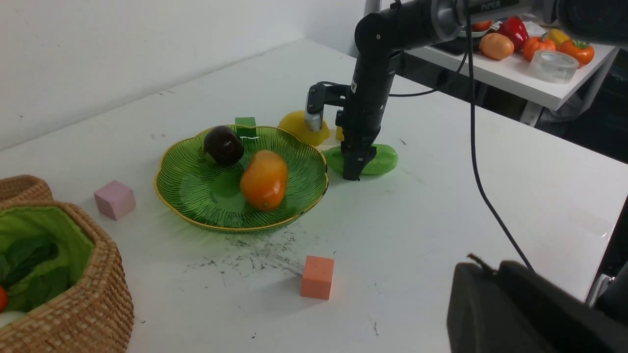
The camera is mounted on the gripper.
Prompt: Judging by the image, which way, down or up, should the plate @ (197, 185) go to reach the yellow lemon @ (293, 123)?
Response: up

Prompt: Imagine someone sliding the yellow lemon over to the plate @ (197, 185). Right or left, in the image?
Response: left

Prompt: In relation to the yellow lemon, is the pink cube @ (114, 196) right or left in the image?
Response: left

